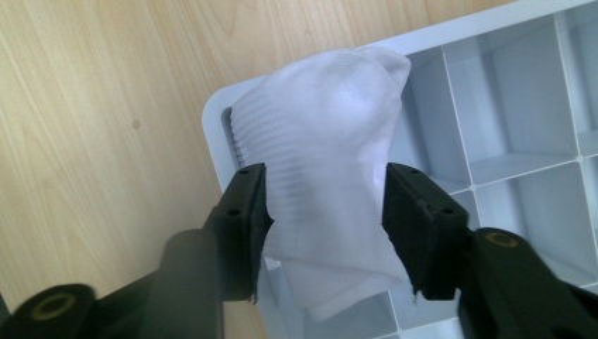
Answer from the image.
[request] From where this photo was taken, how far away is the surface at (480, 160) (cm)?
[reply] approximately 22.1cm
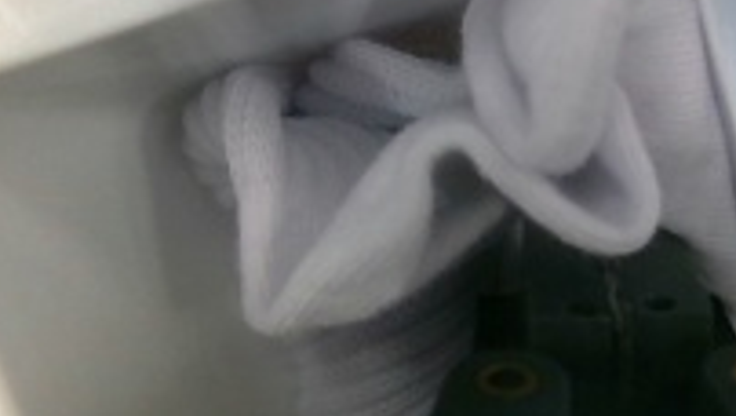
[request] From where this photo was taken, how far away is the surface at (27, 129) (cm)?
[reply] approximately 6.7cm
